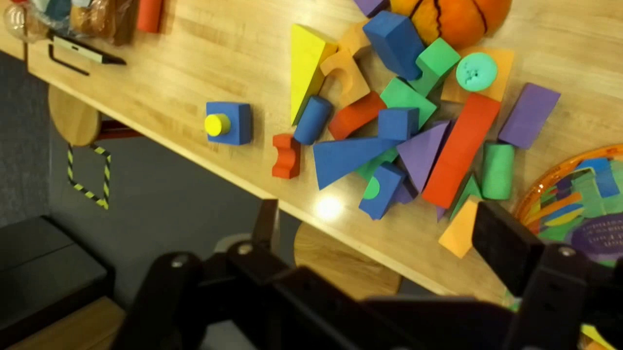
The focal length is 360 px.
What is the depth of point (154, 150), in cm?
239.9
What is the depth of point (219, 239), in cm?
229.6
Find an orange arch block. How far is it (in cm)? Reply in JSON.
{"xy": [286, 168], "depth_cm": 63.5}
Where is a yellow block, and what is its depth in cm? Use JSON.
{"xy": [314, 47], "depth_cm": 55.0}
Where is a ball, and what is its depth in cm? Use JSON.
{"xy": [455, 20], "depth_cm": 41.0}
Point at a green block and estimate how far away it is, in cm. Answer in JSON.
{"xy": [438, 60], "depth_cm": 43.0}
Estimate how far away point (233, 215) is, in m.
2.202
